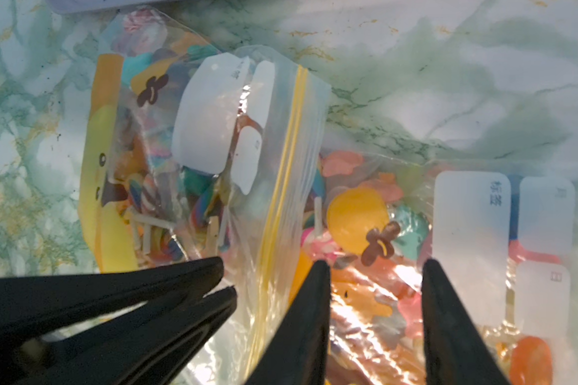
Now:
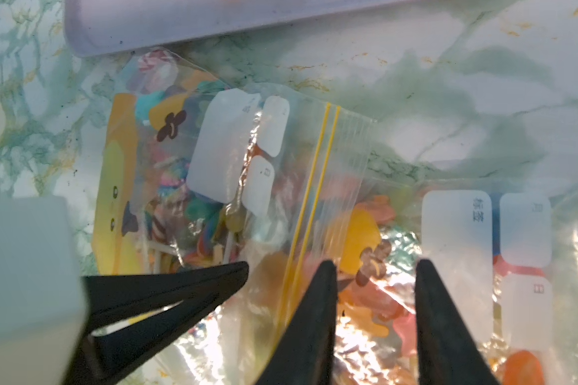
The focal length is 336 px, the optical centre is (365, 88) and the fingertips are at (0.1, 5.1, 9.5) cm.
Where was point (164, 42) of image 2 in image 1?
[151, 0]
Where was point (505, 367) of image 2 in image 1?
[515, 353]
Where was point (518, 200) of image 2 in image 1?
[540, 184]
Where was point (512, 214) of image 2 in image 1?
[533, 198]
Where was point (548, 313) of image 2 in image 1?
[564, 302]
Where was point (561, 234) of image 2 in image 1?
out of view
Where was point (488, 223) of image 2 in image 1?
[506, 207]
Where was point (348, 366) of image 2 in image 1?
[349, 348]
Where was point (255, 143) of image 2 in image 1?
[244, 113]
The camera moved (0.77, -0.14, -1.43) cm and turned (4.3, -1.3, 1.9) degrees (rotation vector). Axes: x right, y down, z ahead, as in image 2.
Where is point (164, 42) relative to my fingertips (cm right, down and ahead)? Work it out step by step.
Match in image 1: (151, 0)
Lens distortion: small
With the camera's turn undone = (151, 0) rotated by (-4.3, 1.3, -1.9) degrees = (163, 34)
Parallax in y = 34 - 42 = -8 px, too small to triangulate
Depth: about 24.5 cm
Right of the camera: about -14.8 cm
Down from the camera: about -3.1 cm
From the fingertips = (right, down, depth) - fingertips = (-14.8, -3.1, 24.5) - (0.1, 5.1, 9.5) = (-14.9, -8.2, 15.0) cm
Between the fingers? no
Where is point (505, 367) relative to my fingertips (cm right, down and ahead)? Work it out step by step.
Match in image 1: (515, 353)
Lens distortion: small
With the camera's turn undone = (515, 353) rotated by (-4.3, 1.3, -1.9) degrees = (544, 394)
Parallax in x = 544 - 505 = 39 px
Pixels from centre = 544 - 365 = 179 px
Depth = (focal length * move right - pixels from centre * move ahead) / parallax = (336 * 0.77 - 179 * (-1.43)) / 39 = (258.72 - (-255.97)) / 39 = 514.69 / 39 = 13.2 cm
Right of the camera: about 5.5 cm
Down from the camera: about 10.3 cm
From the fingertips = (right, down, depth) - fingertips = (5.5, 10.3, 13.2) - (0.1, 5.1, 9.5) = (5.4, 5.2, 3.7) cm
Between the fingers? no
